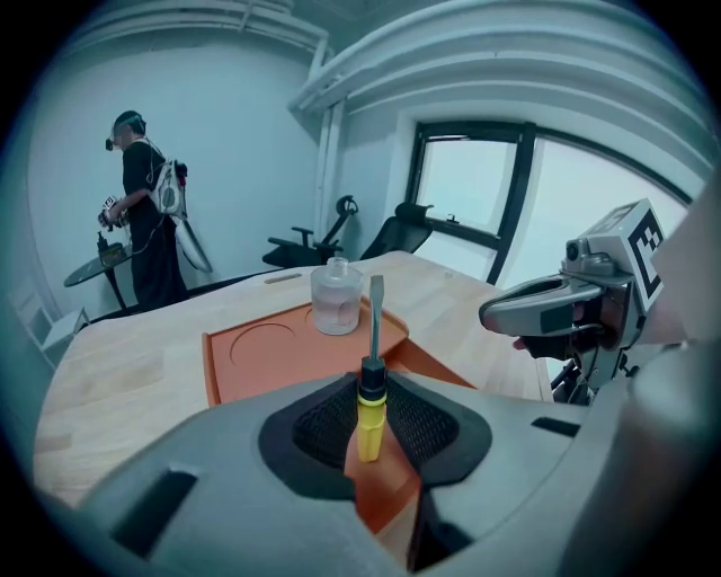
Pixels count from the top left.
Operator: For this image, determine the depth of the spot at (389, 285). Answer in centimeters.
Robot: The spot at (389, 285) sits about 52.4cm away.
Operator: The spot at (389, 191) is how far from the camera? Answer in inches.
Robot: I'd say 50.2in.
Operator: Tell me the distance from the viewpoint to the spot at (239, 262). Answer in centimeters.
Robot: Depth: 161.7cm.
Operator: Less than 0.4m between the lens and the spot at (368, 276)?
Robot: No
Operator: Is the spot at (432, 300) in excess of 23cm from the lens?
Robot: Yes
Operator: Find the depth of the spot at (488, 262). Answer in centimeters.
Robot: Depth: 111.3cm.
